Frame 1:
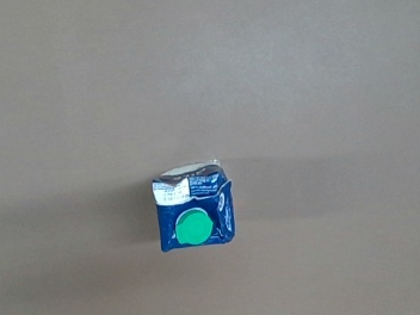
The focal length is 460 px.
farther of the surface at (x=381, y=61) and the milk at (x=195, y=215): the surface at (x=381, y=61)
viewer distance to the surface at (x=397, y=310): 63.3 centimetres
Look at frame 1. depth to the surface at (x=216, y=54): 59.8 centimetres
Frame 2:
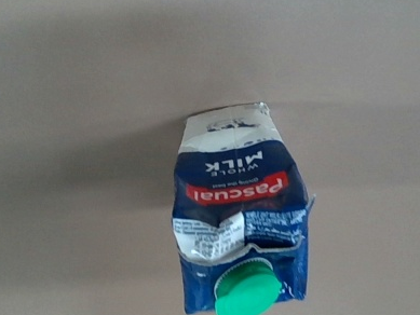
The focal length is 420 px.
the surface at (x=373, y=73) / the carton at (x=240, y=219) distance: 23.6 centimetres
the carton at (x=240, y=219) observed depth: 18.5 centimetres
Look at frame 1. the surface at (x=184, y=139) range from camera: 60.6 centimetres
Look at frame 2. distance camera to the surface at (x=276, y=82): 36.1 centimetres
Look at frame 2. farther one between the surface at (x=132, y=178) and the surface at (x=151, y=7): the surface at (x=132, y=178)
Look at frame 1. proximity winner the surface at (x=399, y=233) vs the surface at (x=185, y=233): the surface at (x=185, y=233)
